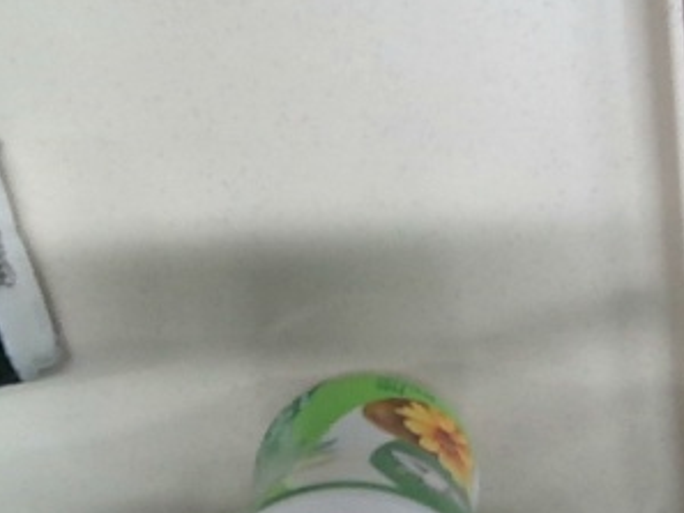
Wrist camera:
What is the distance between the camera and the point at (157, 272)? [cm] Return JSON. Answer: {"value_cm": 21.4}
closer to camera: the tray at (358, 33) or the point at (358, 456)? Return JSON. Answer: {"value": "point at (358, 456)"}
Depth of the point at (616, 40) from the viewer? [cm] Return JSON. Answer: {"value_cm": 19.5}
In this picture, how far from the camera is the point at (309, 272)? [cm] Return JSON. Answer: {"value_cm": 21.1}
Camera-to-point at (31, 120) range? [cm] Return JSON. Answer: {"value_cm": 21.0}
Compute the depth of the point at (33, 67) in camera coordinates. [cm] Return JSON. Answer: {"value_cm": 20.7}
